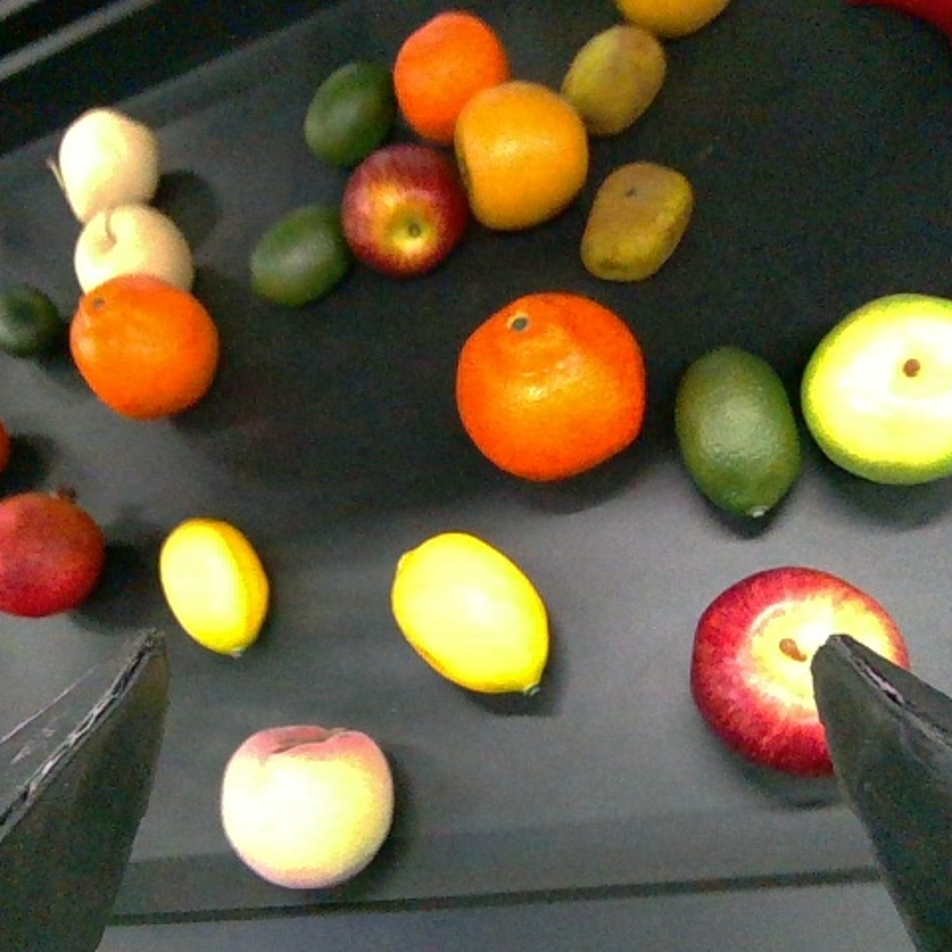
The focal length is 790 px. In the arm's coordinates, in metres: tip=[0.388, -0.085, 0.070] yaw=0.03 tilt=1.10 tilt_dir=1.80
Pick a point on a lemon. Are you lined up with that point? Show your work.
Lemon: pixel (471, 613)
Going straight down, the gripper lands at: (680, 870)
Error right in the picture ≈ -0.077 m
Error up in the picture ≈ 0.109 m
Picture right, in the arm's axes = (cos(yaw), sin(yaw)) = (cos(0.03), sin(0.03)) = (1.000, 0.030)
Picture up, in the arm's axes = (-sin(yaw), cos(yaw)) = (-0.030, 1.000)
Move = error right * picture right + error up * picture up = -0.077 * (1.000, 0.030) + 0.109 * (-0.030, 1.000) = (-0.080, 0.107) m
New position = tip + move = (0.388, -0.085) + (-0.080, 0.107) = (0.308, 0.022) m
Distance to move = sqrt((-0.080)^2 + 0.107^2) = 0.134 m
Lined up (within 0.02 m)? 0.134 >= 0.02, so no
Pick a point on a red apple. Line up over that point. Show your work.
Red apple: pixel (762, 629)
Going straight down, the gripper lands at: (680, 870)
Error right in the picture ≈ 0.048 m
Error up in the picture ≈ 0.082 m
Picture right, in the arm's axes = (cos(yaw), sin(yaw)) = (cos(0.03), sin(0.03)) = (1.000, 0.030)
Picture up, in the arm's axes = (-sin(yaw), cos(yaw)) = (-0.030, 1.000)
Move = error right * picture right + error up * picture up = 0.048 * (1.000, 0.030) + 0.082 * (-0.030, 1.000) = (0.046, 0.083) m
New position = tip + move = (0.388, -0.085) + (0.046, 0.083) = (0.434, -0.002) m
Distance to move = sqrt(0.046^2 + 0.083^2) = 0.095 m
Already lined up (within 0.02 m)? 0.095 >= 0.02, so no
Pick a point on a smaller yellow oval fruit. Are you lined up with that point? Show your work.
Smaller yellow oval fruit: pixel (215, 584)
Going straight down, the gripper lands at: (680, 870)
Error right in the picture ≈ -0.228 m
Error up in the picture ≈ 0.148 m
Picture right, in the arm's axes = (cos(yaw), sin(yaw)) = (cos(0.03), sin(0.03)) = (1.000, 0.030)
Picture up, in the arm's axes = (-sin(yaw), cos(yaw)) = (-0.030, 1.000)
Move = error right * picture right + error up * picture up = -0.228 * (1.000, 0.030) + 0.148 * (-0.030, 1.000) = (-0.232, 0.141) m
New position = tip + move = (0.388, -0.085) + (-0.232, 0.141) = (0.156, 0.056) m
Distance to move = sqrt((-0.232)^2 + 0.141^2) = 0.271 m
Lined up (within 0.02 m)? 0.271 >= 0.02, so no
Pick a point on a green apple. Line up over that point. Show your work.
Green apple: pixel (911, 387)
Going straight down, the gripper lands at: (680, 870)
Error right in the picture ≈ 0.123 m
Error up in the picture ≈ 0.169 m
Picture right, in the arm's axes = (cos(yaw), sin(yaw)) = (cos(0.03), sin(0.03)) = (1.000, 0.030)
Picture up, in the arm's axes = (-sin(yaw), cos(yaw)) = (-0.030, 1.000)
Move = error right * picture right + error up * picture up = 0.123 * (1.000, 0.030) + 0.169 * (-0.030, 1.000) = (0.118, 0.173) m
New position = tip + move = (0.388, -0.085) + (0.118, 0.173) = (0.506, 0.088) m
Distance to move = sqrt(0.118^2 + 0.173^2) = 0.209 m
Already lined up (within 0.02 m)? 0.209 >= 0.02, so no
